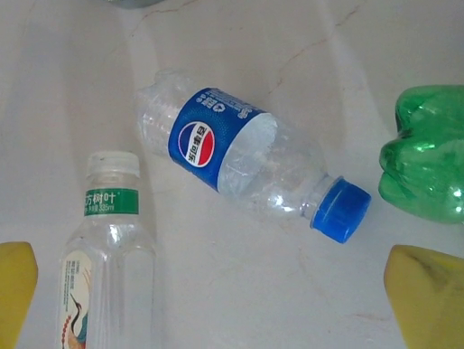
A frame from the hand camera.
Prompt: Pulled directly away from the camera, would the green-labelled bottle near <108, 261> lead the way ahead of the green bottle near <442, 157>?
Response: Yes.

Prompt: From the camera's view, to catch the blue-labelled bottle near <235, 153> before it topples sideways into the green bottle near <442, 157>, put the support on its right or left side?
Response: Right.

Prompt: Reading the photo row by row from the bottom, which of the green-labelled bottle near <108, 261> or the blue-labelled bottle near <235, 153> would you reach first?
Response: The green-labelled bottle.

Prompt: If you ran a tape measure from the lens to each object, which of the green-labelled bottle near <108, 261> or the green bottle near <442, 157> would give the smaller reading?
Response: The green bottle.

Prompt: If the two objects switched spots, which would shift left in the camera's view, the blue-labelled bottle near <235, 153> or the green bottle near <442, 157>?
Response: The green bottle.

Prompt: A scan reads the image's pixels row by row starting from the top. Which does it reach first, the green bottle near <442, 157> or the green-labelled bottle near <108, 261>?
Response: The green bottle.

